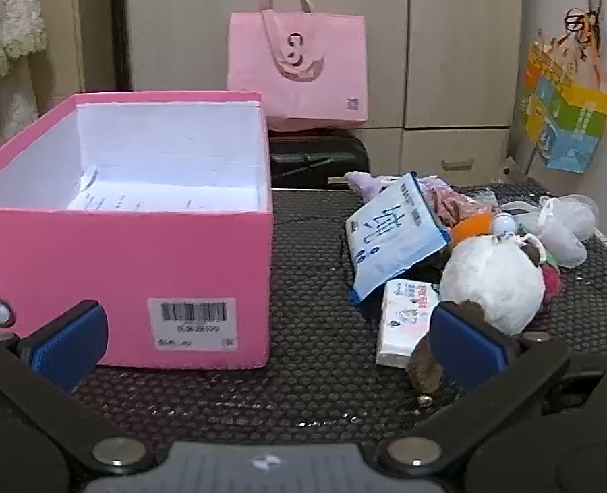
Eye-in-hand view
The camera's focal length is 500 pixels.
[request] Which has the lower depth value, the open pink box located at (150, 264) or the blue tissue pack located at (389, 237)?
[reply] It looks like the open pink box is nearer.
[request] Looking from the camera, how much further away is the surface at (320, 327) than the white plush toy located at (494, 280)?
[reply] That's about 2 in.
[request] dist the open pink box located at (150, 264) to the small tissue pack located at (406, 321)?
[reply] My estimate is 7 in.
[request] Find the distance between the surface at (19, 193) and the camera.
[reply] Its depth is about 14 in.
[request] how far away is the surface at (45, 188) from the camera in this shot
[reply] Estimated at 17 in.
